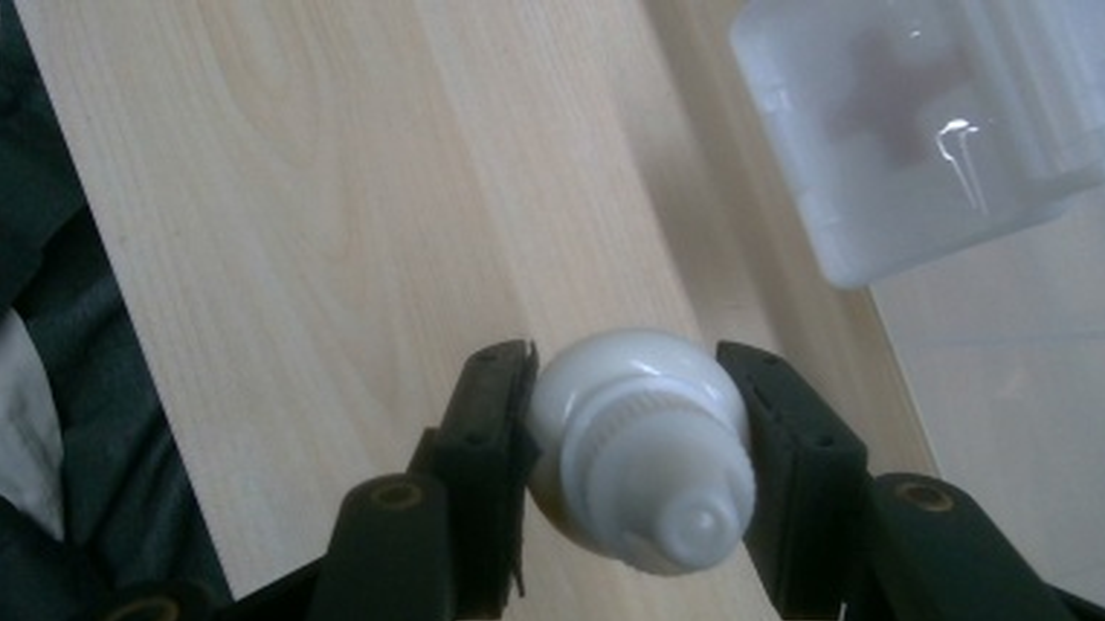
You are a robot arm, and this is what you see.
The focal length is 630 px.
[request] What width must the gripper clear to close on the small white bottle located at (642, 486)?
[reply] About 0.026 m.
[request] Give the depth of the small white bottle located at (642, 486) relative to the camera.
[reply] About 0.070 m.
